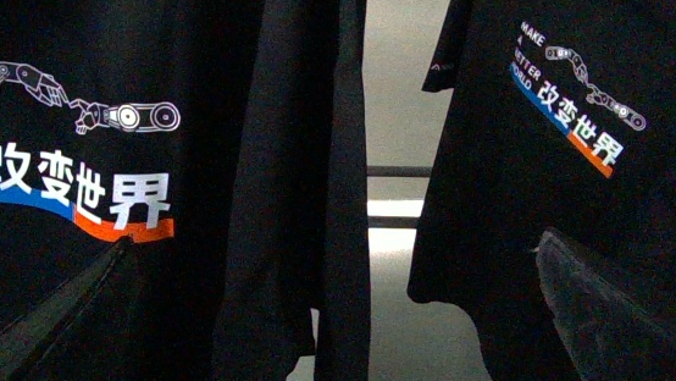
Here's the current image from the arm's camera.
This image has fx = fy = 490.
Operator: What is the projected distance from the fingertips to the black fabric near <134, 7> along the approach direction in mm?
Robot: 163 millimeters.
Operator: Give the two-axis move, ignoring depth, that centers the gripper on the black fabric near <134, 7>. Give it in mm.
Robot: 83 millimeters to the left, 4 millimeters up.
